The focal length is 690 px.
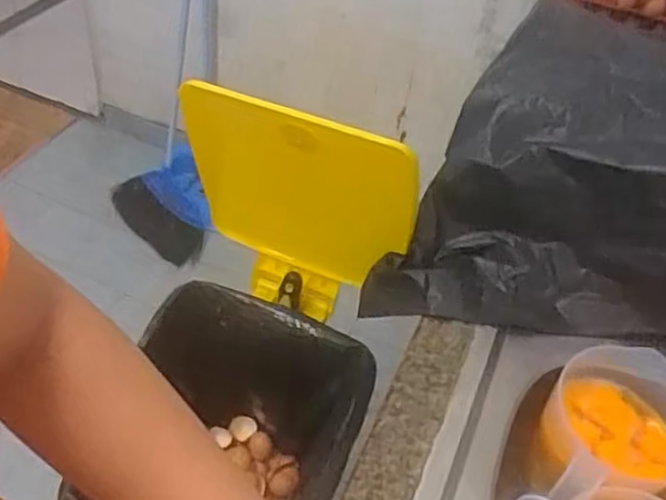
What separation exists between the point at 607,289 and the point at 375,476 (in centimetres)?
38.1

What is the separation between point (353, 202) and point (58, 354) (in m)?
0.530

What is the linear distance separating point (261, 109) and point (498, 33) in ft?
3.272

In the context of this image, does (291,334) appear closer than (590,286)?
No

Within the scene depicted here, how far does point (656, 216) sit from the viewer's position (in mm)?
799

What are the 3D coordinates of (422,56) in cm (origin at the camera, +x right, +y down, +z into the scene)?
(22.7, -49.3, 173.4)

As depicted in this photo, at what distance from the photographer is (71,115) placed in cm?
231.7

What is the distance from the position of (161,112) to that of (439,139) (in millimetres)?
910

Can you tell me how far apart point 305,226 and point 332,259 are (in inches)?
3.17

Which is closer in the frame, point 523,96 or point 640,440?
point 640,440

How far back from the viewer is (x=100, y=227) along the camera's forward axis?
2.037 meters

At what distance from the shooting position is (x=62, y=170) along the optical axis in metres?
2.328

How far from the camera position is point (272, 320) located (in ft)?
3.496

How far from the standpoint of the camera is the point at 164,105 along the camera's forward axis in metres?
2.180

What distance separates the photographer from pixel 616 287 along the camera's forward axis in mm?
862

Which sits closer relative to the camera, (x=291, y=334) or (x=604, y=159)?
(x=604, y=159)

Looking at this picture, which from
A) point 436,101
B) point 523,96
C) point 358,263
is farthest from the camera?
point 436,101

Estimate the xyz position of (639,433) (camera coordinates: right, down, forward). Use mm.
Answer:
(340, 203, 799)

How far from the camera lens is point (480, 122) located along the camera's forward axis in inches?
34.90

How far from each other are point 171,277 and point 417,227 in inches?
44.17

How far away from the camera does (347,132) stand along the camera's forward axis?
0.757 m

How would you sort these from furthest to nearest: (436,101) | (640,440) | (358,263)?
(436,101)
(358,263)
(640,440)

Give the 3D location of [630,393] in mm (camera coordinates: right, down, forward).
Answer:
(343, 164, 826)
